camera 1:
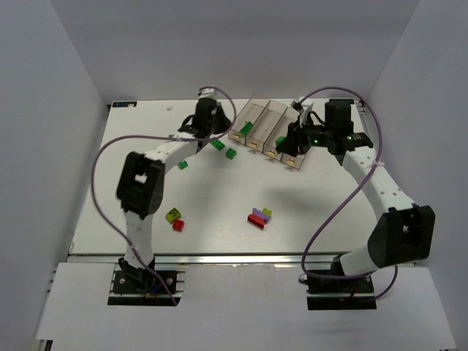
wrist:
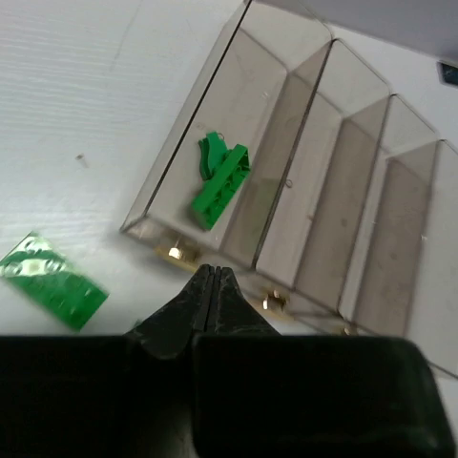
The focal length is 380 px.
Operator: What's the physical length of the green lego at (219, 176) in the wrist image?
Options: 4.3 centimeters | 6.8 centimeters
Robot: 6.8 centimeters
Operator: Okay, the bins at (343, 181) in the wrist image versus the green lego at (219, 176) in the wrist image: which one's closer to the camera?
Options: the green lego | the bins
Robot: the green lego
